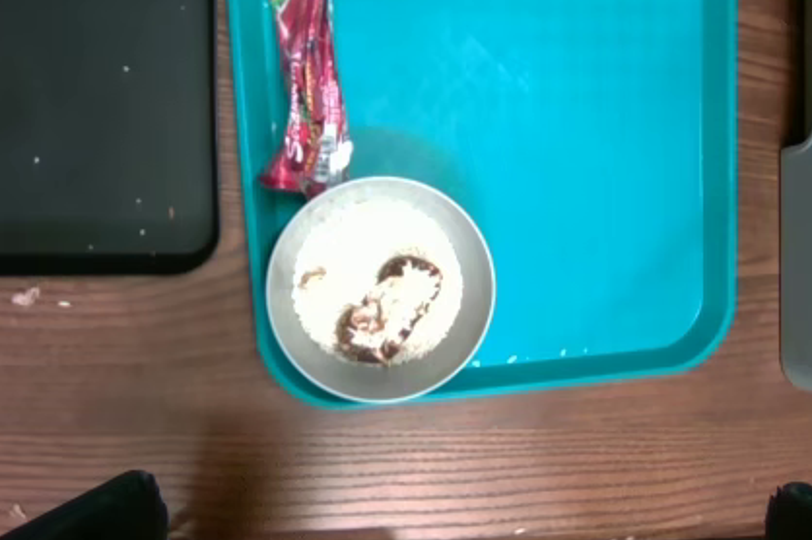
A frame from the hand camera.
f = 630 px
[request] Judging by the image, how wide do you think the white bowl at (360, 381) is (centimetres)? A rough figure will do.
[reply] 12 centimeters
